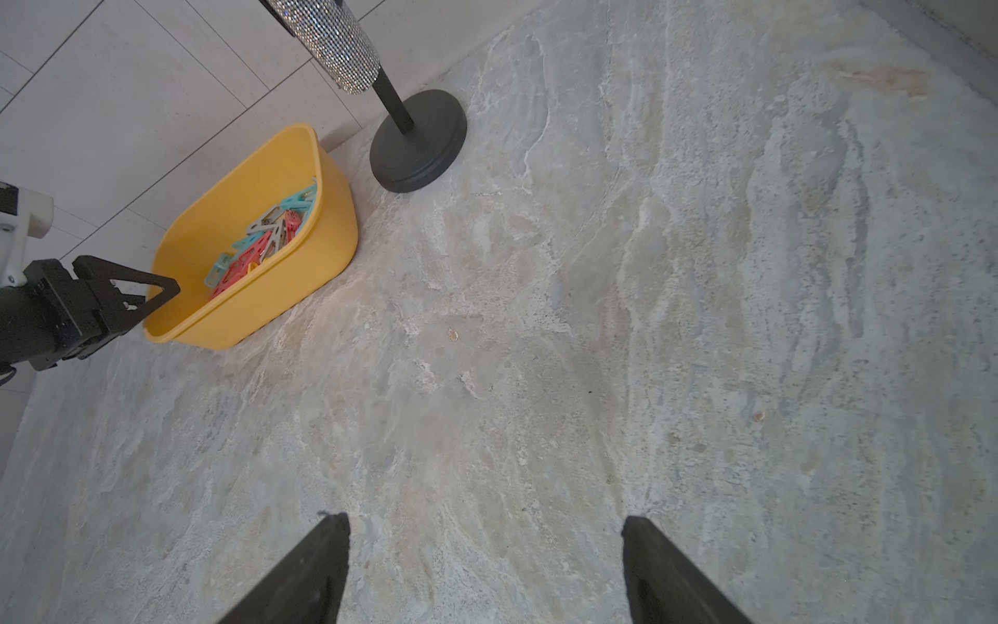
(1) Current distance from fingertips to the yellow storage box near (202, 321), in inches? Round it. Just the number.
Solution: 15
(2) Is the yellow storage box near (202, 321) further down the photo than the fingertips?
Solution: no
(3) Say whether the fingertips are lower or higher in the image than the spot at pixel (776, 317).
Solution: lower
